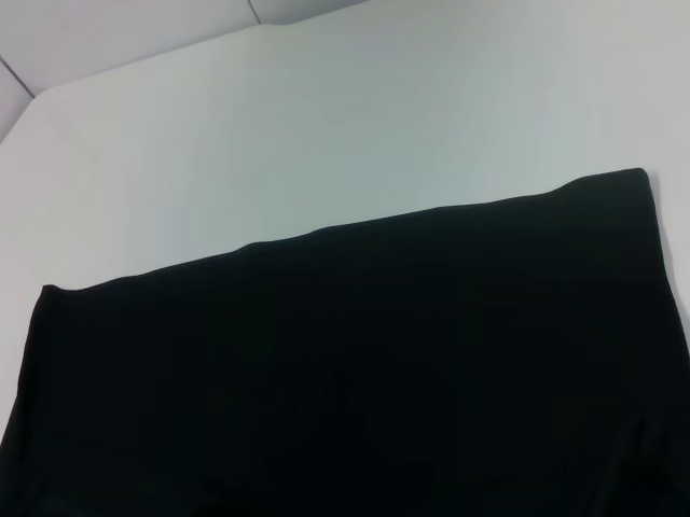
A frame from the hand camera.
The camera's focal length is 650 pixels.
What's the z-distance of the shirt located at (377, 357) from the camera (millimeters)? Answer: 432 millimeters.
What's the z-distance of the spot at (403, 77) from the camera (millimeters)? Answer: 648 millimeters.
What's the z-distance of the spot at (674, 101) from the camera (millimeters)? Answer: 487 millimeters.
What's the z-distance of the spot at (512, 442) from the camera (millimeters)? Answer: 361 millimeters.
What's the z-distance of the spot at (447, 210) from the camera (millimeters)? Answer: 497 millimeters.
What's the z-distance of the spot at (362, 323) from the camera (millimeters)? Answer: 456 millimeters.
